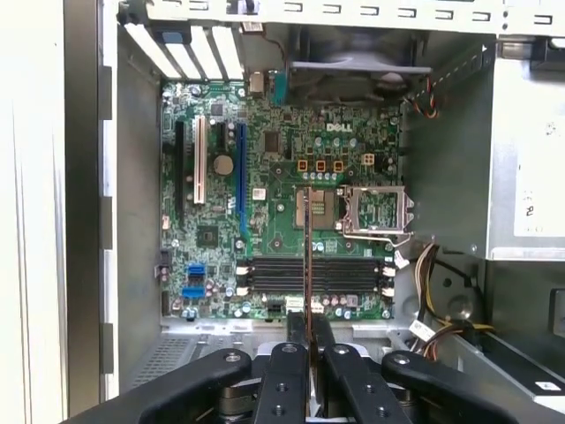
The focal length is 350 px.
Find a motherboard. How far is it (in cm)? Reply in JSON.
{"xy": [244, 155], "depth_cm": 35.3}
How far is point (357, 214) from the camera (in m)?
0.36
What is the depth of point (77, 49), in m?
0.20
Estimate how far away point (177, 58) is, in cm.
29.8
